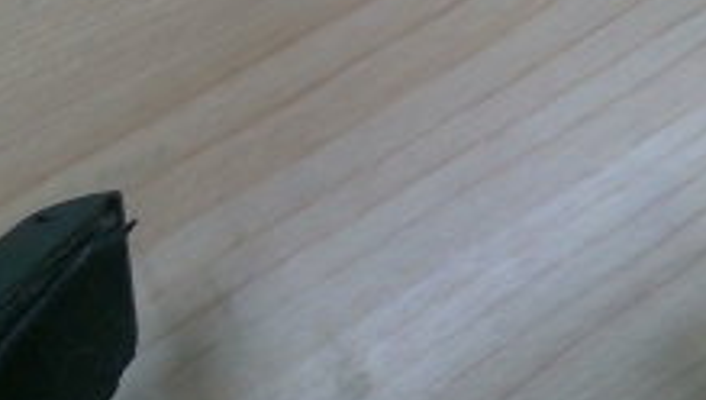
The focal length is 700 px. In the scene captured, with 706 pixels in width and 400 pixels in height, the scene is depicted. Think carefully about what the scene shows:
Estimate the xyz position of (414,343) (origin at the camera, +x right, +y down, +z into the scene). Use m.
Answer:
(0.010, 0.024, 0.117)

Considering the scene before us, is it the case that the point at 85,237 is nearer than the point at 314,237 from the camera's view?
Yes

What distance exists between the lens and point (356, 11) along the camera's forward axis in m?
0.139

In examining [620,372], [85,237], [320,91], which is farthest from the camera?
[320,91]

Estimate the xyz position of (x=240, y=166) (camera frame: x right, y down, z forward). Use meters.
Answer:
(-0.021, -0.006, 0.130)

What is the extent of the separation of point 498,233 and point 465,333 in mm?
18

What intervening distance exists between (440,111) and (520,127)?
15 millimetres

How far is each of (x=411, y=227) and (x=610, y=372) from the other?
1.60 inches

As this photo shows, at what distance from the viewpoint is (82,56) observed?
14.2 cm

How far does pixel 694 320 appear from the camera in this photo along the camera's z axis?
11.5cm

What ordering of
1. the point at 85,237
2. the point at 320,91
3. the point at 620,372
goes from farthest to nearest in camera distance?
1. the point at 320,91
2. the point at 620,372
3. the point at 85,237

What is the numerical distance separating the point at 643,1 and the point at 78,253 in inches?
4.45

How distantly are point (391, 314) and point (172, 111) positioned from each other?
0.186ft

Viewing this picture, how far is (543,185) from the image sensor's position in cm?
12.5

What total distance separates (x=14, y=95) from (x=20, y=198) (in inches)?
0.92

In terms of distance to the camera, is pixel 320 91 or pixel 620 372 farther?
pixel 320 91

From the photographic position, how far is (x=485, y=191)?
125 mm

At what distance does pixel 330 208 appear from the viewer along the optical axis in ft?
0.418

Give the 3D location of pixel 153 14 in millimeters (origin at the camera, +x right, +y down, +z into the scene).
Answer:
(-41, -38, 143)

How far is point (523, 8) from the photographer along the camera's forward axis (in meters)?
0.137

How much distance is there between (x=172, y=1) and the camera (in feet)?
0.473

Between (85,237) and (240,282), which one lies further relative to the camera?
(240,282)

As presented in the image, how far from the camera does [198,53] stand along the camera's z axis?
0.454 ft
